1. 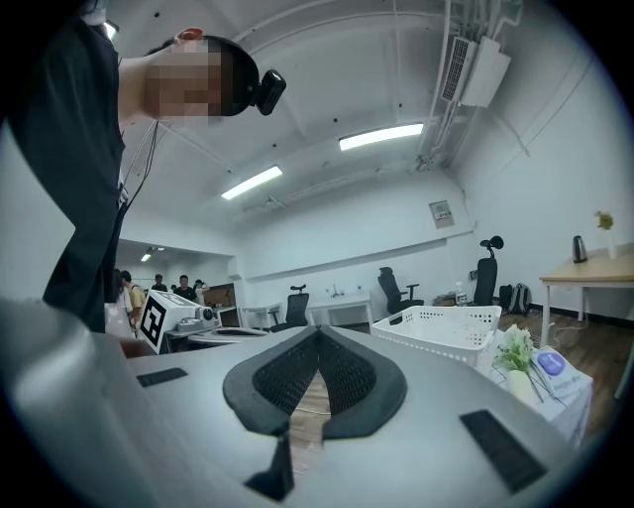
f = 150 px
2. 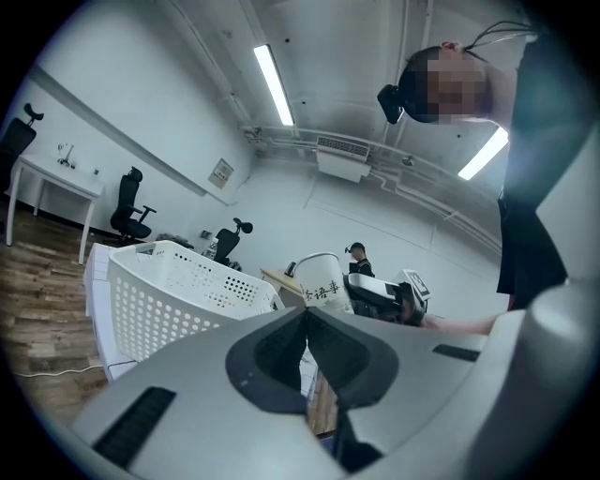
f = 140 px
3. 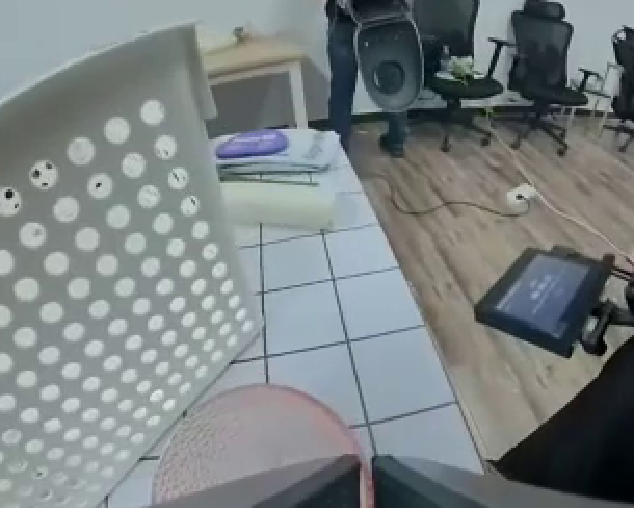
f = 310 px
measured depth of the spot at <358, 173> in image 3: 1.88m
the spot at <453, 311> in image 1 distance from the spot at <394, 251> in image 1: 2.68m
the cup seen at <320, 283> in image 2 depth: 0.18m
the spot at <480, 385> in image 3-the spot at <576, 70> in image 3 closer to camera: the spot at <480, 385> in image 3
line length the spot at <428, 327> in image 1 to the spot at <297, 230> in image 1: 3.18m
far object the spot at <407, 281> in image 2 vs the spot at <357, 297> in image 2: the spot at <407, 281> in image 2
